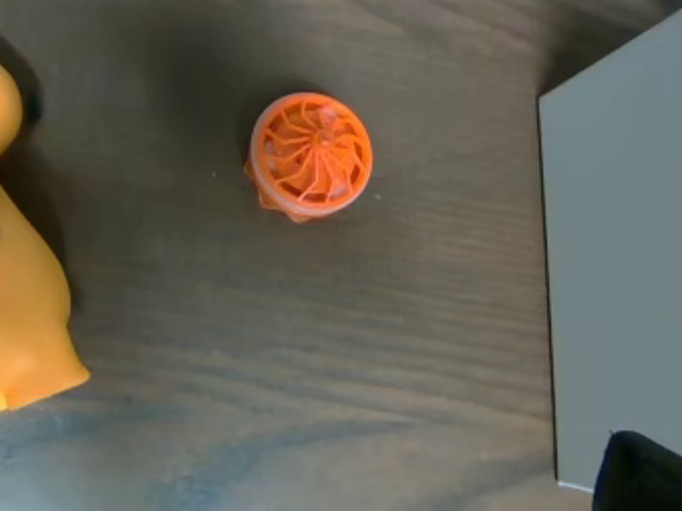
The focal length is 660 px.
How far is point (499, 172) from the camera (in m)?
0.32
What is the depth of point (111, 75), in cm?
27.9
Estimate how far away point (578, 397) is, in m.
0.29
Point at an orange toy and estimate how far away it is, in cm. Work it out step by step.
Pixel: (310, 145)
Edge pixels: (282, 97), (332, 211)
Apparent size = sqrt((332 - 282)**2 + (211 - 97)**2) = 124 px
True size ~ 5.1 cm
Depth = focal length * true size / apparent size = 660 * 5.1 / 124 = 27.1 cm
